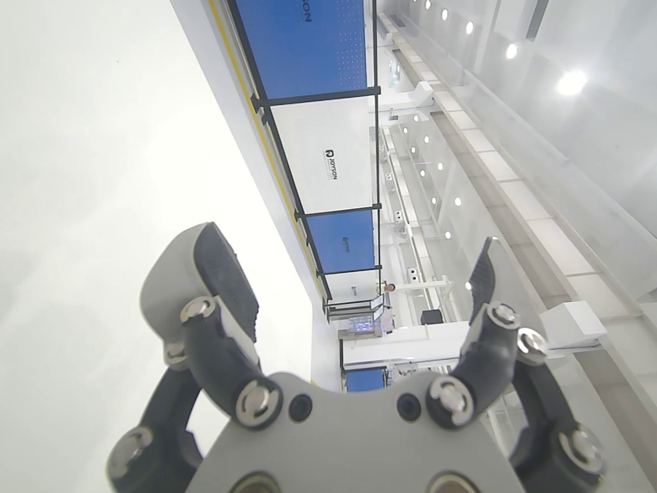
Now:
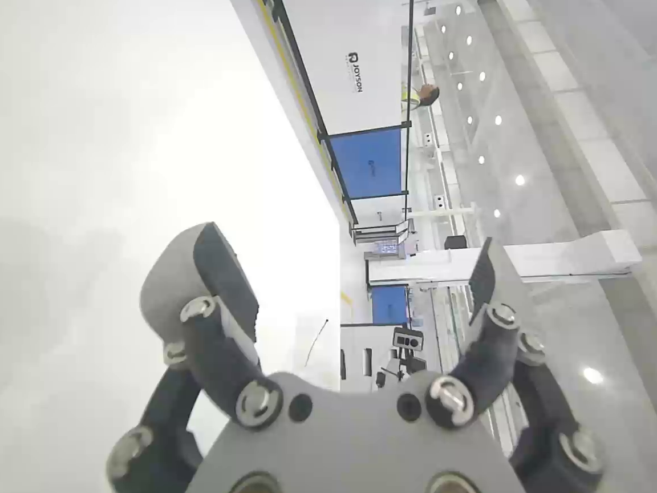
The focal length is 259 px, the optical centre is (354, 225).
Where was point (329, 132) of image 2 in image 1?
[306, 211]
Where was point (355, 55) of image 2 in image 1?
[331, 151]
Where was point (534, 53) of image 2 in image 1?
[478, 151]
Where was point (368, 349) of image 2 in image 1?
hidden
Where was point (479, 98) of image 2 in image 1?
[440, 183]
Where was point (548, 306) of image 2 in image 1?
hidden
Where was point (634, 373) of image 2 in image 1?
[622, 451]
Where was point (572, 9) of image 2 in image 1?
[504, 120]
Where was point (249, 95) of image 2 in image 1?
[245, 206]
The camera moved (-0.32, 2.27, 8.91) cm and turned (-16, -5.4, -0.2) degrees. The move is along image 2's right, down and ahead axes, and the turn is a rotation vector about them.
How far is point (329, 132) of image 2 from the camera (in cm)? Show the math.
In image 1: (306, 211)
Lens distortion: small
Corrected for the turn = (306, 211) rotated by (16, 5.4, 0.2) degrees = (329, 136)
Shift in y = 136 - 132 = 4 px, too small to triangulate
Depth by eye ≈ 288.5 cm
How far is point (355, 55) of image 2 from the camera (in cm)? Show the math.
In image 1: (331, 151)
Lens distortion: small
Corrected for the turn = (331, 151) rotated by (16, 5.4, 0.2) degrees = (355, 64)
Shift in y = 64 - 55 = 9 px, too small to triangulate
Depth by eye ≈ 215.2 cm
